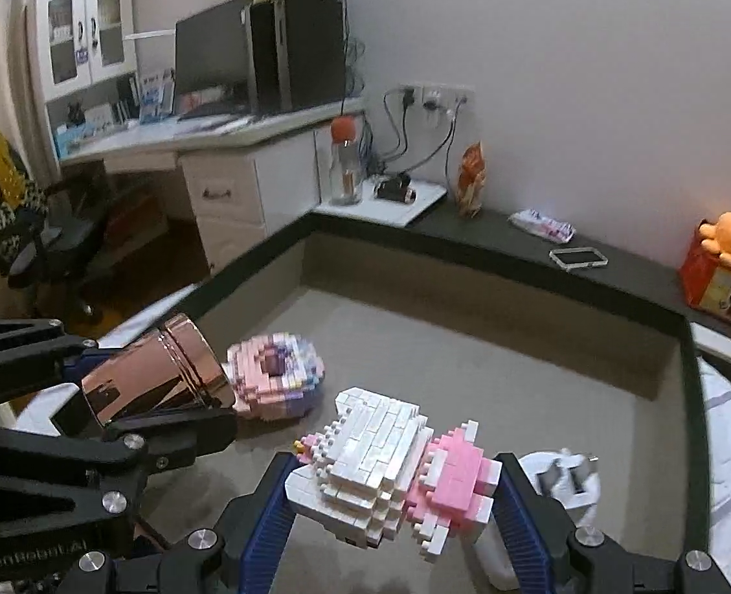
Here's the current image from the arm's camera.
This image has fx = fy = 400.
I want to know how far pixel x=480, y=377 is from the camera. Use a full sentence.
The camera's distance to pixel x=480, y=377 comes out to 0.222 m.
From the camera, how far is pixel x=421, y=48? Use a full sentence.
Along the camera's viewing axis, pixel x=421, y=48 is 1.041 m out.
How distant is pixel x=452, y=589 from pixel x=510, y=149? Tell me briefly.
Straight-line distance, pixel x=510, y=149 to pixel x=452, y=589: 1.168 m.
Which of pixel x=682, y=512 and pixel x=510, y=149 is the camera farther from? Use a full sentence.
Looking at pixel x=682, y=512 and pixel x=510, y=149, the one further back is pixel x=510, y=149.
